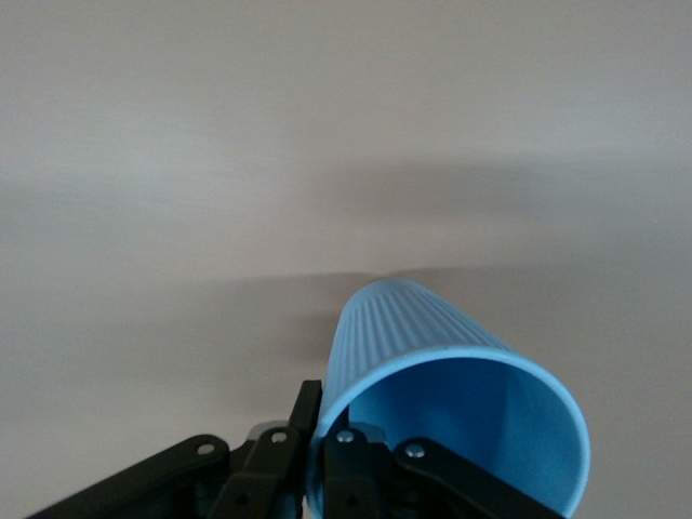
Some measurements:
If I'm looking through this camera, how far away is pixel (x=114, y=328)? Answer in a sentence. Seen from the camera, pixel (x=114, y=328) lies at a depth of 23.3 cm.
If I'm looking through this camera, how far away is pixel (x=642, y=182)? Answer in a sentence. Seen from the camera, pixel (x=642, y=182) lies at a depth of 22.6 cm.
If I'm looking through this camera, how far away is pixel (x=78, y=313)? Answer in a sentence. Seen from the camera, pixel (x=78, y=313) lies at a depth of 23.1 cm.
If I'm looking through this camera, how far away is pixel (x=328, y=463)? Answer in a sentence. Seen from the camera, pixel (x=328, y=463) lies at a depth of 10.6 cm.
